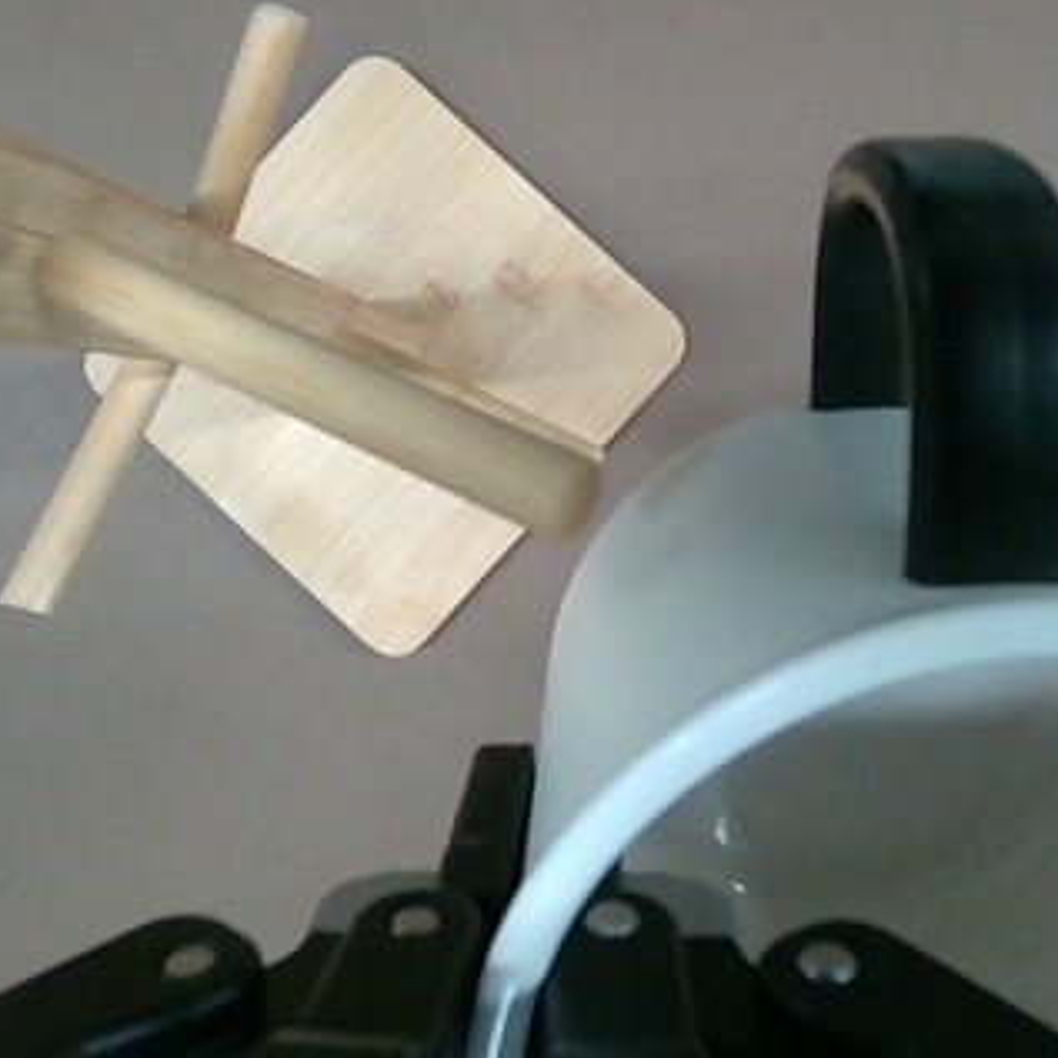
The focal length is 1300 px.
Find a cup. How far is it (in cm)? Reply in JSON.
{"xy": [1039, 762], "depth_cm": 19.1}
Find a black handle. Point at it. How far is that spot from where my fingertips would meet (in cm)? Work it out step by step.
Where the fingertips would meet: pixel (543, 866), depth ≈ 16.4 cm
Black handle: pixel (952, 278), depth ≈ 10.9 cm
Ahead = object depth − fingertip depth = 10.9 − 16.4 = -5.5 cm
Right of the fingertips ≈ 3.8 cm
Down from the fingertips ≈ -7.1 cm
Straight-line distance = √(ahead² + right² + down²) = √((-5.5)² + 3.8² + (-7.1)²) = 9.8 cm
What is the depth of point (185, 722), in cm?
47.1
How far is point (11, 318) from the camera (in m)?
0.160
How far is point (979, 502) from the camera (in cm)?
10.8
